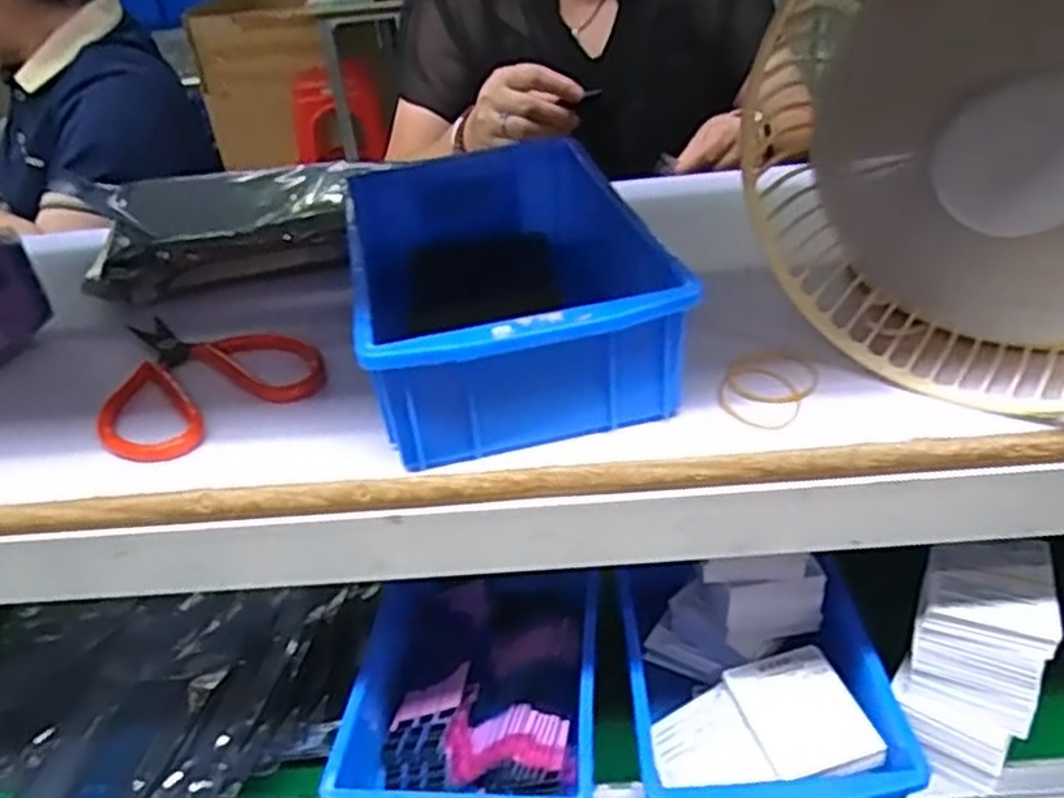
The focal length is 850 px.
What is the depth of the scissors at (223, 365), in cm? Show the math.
Opposite edges: (129, 329), (323, 356)
True span parallel to the image plane ~ 9.7 cm
Span in the image = sqrt((323 - 129)**2 + (356 - 329)**2) = 196 px
Distance from the camera = focal length * true span / span in the image = 850 * 9.7 / 196 = 42.1 cm
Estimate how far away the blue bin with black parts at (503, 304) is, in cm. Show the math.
Opposite edges: (352, 296), (702, 296)
True span parallel to the image plane ~ 16.7 cm
Span in the image = 702 - 352 = 350 px
Distance from the camera = focal length * true span / span in the image = 850 * 16.7 / 350 = 40.6 cm
